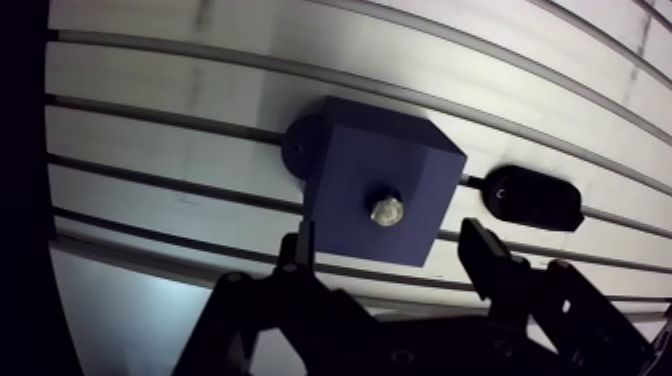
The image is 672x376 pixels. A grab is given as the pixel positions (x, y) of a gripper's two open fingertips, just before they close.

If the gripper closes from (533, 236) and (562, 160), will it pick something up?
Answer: Yes

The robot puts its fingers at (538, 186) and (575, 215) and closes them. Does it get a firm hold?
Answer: No

